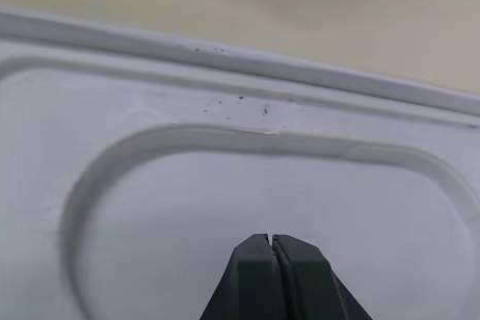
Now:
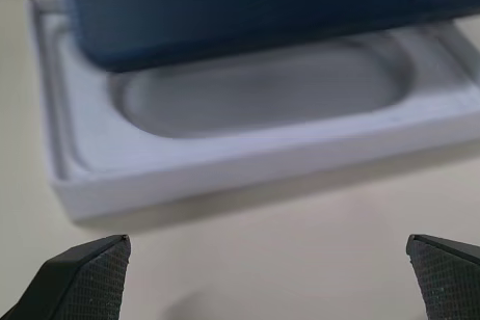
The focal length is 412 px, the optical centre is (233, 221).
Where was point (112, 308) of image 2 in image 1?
on the gripper
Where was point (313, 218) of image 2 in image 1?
hidden
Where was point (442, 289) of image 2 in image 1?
on the gripper
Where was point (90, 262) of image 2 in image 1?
on the gripper
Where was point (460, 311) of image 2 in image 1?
on the gripper
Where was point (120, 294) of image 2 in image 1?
on the gripper
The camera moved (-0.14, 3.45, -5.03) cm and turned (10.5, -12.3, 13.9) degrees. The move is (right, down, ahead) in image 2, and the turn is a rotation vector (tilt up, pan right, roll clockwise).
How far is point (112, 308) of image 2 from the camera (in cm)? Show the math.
In image 1: it moves with the camera, so can't triangulate
Depth ≈ 9.0 cm
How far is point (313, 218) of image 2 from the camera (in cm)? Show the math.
In image 1: hidden, so can't triangulate
Depth ≈ 14.7 cm
